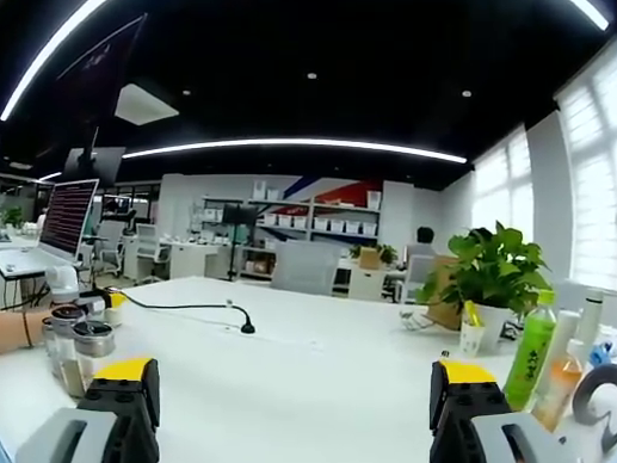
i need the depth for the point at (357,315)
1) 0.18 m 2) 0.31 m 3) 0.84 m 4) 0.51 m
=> 3) 0.84 m
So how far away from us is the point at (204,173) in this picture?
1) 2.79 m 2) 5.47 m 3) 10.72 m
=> 2) 5.47 m
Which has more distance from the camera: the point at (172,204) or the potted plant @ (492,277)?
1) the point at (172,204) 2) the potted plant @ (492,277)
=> 1) the point at (172,204)
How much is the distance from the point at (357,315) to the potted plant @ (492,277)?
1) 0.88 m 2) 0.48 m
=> 2) 0.48 m
